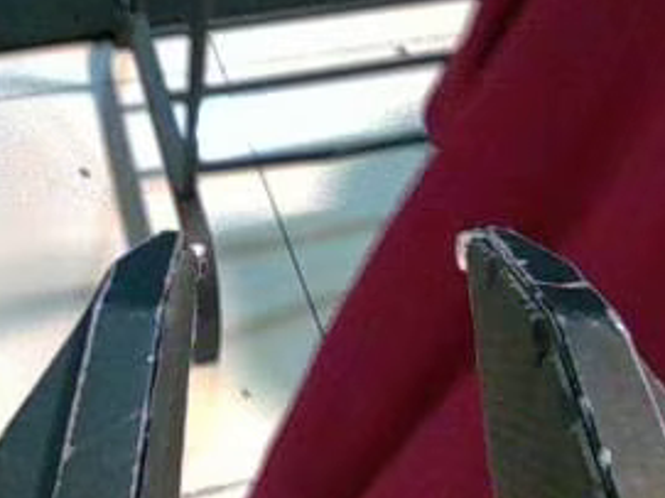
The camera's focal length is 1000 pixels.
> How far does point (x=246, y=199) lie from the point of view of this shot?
Approx. 1.151 meters.
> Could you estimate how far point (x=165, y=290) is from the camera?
Approx. 0.095 meters.
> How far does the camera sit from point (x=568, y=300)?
Approx. 0.092 meters.
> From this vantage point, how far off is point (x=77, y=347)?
Approx. 0.087 meters.
